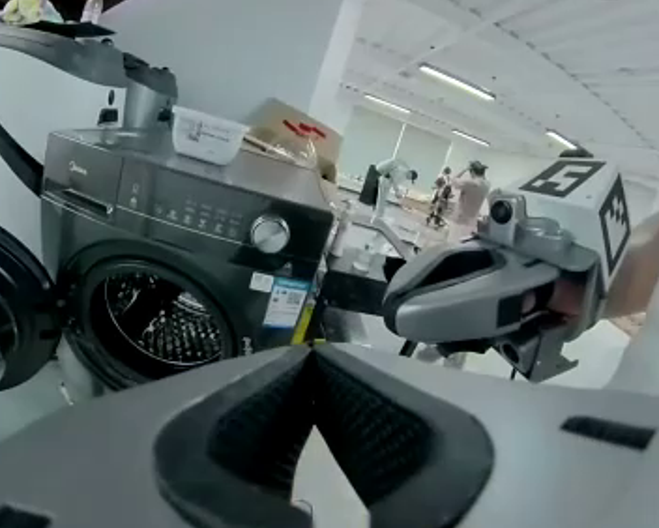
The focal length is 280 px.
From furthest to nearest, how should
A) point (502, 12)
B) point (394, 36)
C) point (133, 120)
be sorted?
1. point (394, 36)
2. point (502, 12)
3. point (133, 120)

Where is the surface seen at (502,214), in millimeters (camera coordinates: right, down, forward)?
(127, -31, 190)

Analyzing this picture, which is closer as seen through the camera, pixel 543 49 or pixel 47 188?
pixel 47 188

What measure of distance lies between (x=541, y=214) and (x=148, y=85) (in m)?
1.55

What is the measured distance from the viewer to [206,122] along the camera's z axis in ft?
1.63

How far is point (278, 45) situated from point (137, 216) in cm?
161.4

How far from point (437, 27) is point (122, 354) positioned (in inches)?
140.63

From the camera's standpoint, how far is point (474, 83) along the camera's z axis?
333.9 cm

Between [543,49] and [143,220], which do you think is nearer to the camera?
[143,220]

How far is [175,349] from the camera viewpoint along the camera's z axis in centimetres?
75.9

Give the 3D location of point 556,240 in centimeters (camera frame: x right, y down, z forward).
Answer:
(14.1, -0.8, 15.2)

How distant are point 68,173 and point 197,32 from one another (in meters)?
1.55

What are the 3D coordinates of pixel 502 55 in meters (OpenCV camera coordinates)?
(2.040, -2.226, 2.376)

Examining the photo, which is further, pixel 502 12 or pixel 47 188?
pixel 502 12

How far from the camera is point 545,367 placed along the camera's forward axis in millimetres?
183

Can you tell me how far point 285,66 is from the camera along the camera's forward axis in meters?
1.48

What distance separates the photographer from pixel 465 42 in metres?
2.39

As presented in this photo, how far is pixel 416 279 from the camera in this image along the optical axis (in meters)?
0.18

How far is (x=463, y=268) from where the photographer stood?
0.20 m

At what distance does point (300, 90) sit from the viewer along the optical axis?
5.205ft

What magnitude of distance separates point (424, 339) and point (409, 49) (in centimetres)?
412.5

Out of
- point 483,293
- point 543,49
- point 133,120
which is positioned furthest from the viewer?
point 543,49

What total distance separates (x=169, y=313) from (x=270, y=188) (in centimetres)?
66.1
